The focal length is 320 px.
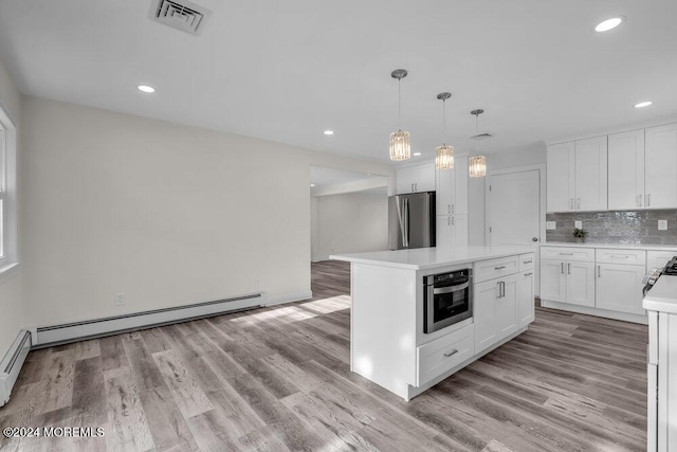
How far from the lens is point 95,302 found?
3.24 m

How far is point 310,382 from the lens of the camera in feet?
7.53

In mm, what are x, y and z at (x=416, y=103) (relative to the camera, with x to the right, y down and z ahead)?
(768, -1212, 3139)

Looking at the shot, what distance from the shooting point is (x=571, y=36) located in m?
2.03

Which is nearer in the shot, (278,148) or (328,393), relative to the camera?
(328,393)

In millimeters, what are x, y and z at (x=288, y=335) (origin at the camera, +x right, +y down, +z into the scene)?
(-522, 1132, 3301)

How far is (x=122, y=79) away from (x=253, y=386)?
2662mm

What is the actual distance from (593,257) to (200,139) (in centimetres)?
510

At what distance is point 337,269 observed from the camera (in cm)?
847

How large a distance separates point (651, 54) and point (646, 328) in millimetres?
2868

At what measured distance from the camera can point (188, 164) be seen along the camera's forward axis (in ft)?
12.6

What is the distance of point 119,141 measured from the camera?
133 inches

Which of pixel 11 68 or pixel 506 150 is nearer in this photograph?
pixel 11 68

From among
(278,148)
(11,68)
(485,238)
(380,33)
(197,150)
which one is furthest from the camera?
(485,238)

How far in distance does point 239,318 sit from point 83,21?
3.12m

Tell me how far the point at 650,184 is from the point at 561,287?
1.56 metres

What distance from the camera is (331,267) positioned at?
8.94 m

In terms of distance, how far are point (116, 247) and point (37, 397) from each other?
1.59m

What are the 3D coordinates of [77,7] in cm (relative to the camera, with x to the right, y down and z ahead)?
(-146, -122, 177)

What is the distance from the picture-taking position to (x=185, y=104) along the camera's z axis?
3.19 metres

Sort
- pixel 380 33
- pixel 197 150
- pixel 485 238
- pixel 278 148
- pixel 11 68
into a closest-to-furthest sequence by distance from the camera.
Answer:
pixel 380 33 < pixel 11 68 < pixel 197 150 < pixel 278 148 < pixel 485 238

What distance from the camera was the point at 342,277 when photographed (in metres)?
7.05

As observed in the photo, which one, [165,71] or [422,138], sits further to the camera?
[422,138]
